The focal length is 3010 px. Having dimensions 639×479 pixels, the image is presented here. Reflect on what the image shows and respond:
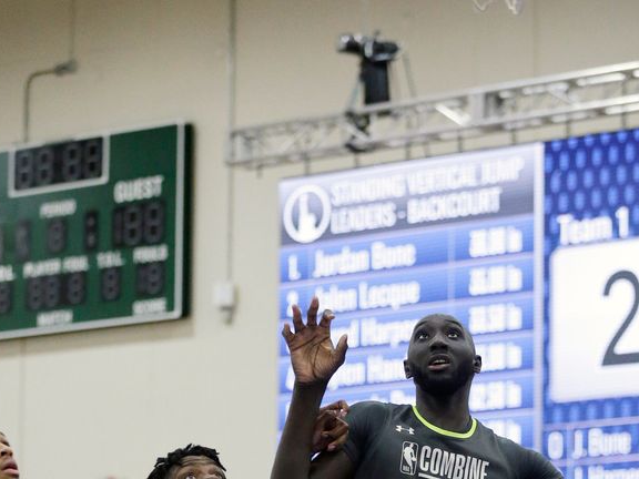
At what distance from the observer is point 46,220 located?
774 inches

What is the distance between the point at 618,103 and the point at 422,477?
818 centimetres

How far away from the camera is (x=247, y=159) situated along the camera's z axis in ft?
56.8

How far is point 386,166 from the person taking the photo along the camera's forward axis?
16784 millimetres

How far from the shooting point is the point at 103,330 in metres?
19.6

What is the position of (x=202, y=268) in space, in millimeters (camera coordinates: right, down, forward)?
(-737, 185, 18964)

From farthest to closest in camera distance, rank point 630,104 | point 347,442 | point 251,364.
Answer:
point 251,364
point 630,104
point 347,442

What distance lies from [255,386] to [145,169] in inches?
66.7

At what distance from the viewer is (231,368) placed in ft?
60.9

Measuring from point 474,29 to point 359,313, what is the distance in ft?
6.08

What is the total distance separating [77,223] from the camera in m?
19.4

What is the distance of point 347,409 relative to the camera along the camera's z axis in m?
7.01

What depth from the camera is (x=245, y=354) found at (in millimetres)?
18435

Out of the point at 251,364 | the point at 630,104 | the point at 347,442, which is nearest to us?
the point at 347,442

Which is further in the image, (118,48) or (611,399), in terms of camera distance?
(118,48)

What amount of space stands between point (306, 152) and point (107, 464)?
3360mm

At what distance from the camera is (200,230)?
62.3ft

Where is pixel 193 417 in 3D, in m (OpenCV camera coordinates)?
(-0.79, 1.11, 18.77)

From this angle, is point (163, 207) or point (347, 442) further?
point (163, 207)

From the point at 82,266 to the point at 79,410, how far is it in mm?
1051

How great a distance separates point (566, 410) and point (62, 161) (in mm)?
5580

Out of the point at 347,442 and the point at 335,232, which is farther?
the point at 335,232

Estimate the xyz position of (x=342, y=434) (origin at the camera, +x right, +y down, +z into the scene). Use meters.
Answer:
(0.05, 0.45, 6.90)
